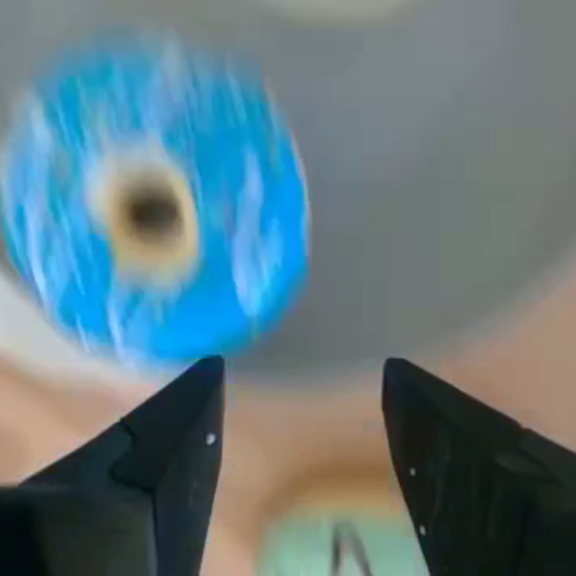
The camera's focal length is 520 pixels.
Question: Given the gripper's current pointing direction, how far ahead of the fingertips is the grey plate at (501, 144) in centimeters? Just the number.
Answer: 4.3

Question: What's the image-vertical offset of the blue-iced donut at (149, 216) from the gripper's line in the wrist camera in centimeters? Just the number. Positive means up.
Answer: 2.7

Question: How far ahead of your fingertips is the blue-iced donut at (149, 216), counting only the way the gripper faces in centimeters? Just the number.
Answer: 3.0

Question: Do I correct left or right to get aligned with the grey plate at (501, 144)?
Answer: right

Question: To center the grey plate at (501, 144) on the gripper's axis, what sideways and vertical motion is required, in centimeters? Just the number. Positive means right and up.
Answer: [5.2, 4.4]

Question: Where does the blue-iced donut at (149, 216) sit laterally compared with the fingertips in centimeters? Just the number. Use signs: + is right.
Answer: -3.9

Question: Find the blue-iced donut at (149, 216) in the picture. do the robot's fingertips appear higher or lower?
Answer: lower

